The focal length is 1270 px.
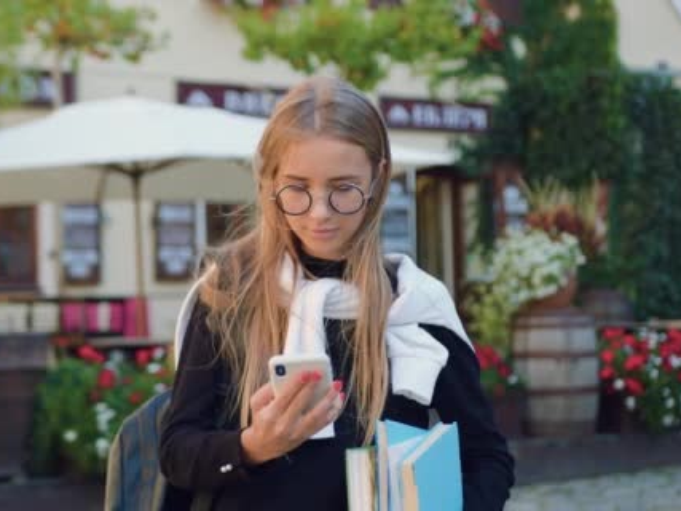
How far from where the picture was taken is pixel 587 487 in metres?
6.65

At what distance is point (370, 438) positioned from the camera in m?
1.78

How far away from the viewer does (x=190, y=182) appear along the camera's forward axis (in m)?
10.3

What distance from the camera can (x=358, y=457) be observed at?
5.09 feet

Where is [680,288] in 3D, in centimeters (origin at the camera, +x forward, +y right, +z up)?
(972, 257, -25)

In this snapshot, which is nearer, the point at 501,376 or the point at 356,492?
the point at 356,492

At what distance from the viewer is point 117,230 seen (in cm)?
1533

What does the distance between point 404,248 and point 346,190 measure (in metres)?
14.5

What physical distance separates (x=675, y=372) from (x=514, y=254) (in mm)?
1124

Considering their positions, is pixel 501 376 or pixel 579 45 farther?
pixel 579 45

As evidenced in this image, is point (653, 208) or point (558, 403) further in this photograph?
point (653, 208)

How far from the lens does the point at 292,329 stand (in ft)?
5.81

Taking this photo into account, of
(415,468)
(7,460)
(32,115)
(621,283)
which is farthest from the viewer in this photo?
(32,115)

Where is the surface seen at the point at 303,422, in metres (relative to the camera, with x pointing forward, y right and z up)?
(1.52, -0.04, -0.20)

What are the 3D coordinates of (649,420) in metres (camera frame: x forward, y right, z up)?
(7.10, 1.71, -0.92)

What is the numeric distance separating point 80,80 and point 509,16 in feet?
20.4

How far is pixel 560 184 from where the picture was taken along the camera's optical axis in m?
9.70

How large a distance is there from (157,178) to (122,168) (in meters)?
0.87

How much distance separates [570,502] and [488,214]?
4447 millimetres

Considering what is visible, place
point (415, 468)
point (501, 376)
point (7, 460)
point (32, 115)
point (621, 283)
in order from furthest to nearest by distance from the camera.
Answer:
point (32, 115) > point (621, 283) > point (501, 376) > point (7, 460) > point (415, 468)

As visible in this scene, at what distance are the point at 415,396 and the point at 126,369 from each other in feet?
14.4

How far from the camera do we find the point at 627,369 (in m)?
7.06

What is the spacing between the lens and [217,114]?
29.0ft
